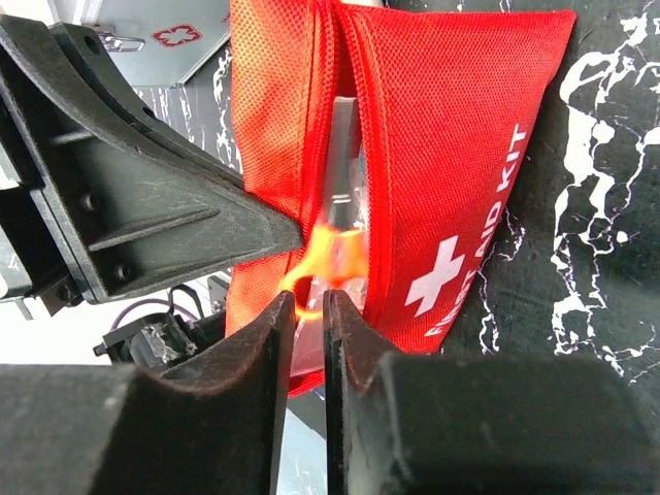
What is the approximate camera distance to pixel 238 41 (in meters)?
0.12

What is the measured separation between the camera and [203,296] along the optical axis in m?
0.57

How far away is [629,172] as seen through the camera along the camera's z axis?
0.16 m

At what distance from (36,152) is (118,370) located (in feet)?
0.42

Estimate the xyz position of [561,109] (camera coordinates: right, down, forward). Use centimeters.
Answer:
(9.8, -6.0, 17.0)

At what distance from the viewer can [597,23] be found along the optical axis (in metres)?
0.15

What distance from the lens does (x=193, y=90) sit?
0.42 meters

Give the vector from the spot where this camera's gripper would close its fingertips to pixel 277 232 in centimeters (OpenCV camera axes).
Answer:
(-1.3, -2.4, 1.0)

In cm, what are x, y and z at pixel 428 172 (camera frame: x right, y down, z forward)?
(3.3, -2.7, 13.8)

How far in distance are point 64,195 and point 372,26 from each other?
117 millimetres

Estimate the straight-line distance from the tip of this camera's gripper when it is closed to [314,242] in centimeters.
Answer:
2.3

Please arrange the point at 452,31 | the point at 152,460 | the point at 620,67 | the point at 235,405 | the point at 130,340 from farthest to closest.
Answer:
the point at 130,340 > the point at 620,67 > the point at 452,31 > the point at 235,405 > the point at 152,460

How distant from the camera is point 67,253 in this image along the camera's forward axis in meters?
0.15

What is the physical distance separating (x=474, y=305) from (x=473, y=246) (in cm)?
6.2

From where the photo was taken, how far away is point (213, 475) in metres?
0.06

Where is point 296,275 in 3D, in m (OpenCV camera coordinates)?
(-0.014, 0.010, 0.166)

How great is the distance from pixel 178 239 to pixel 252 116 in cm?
6.2

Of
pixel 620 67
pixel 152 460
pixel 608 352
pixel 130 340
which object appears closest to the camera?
pixel 152 460

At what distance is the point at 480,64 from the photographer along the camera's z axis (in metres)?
0.13

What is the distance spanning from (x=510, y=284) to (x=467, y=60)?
121 millimetres

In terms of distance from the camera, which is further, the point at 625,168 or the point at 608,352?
the point at 608,352

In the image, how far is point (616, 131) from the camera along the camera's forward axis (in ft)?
0.52

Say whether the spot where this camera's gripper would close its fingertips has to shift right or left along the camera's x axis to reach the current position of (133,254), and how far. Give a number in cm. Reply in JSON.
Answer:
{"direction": "left", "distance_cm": 7.2}

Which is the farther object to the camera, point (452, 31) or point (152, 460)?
point (452, 31)

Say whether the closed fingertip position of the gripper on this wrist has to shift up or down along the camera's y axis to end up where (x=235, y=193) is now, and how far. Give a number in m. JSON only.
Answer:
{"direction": "up", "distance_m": 0.039}

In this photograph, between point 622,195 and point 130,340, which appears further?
point 130,340

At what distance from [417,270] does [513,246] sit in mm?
69
